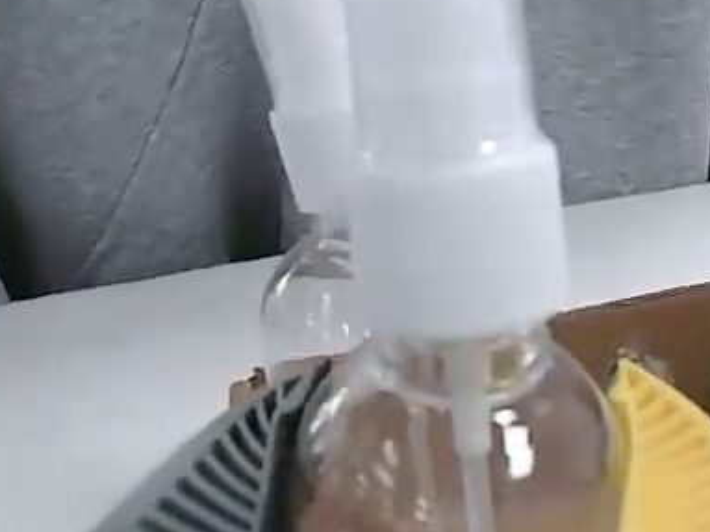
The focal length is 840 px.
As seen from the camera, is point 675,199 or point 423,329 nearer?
point 423,329

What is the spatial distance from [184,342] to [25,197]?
13.1 centimetres

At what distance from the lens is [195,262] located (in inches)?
18.62

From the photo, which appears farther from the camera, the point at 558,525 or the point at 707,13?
the point at 707,13

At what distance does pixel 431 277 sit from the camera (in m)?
0.093

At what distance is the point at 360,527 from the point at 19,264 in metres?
0.416

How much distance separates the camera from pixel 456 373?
98 mm

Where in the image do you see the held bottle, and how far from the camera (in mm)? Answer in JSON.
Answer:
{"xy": [451, 451], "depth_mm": 100}

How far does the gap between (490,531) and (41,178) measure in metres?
0.393

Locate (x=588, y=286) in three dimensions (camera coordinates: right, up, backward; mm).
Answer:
(114, -10, -403)

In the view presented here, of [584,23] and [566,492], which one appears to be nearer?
[566,492]

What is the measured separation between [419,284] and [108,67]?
35.1 centimetres

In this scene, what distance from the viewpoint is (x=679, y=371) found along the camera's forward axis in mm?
286

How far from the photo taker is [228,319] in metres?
0.403

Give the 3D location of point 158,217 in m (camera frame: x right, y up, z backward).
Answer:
(-0.105, 0.026, -0.458)

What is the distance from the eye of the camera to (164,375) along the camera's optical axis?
0.371 metres

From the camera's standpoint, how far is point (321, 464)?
0.354 ft

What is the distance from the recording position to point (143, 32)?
1.303 feet
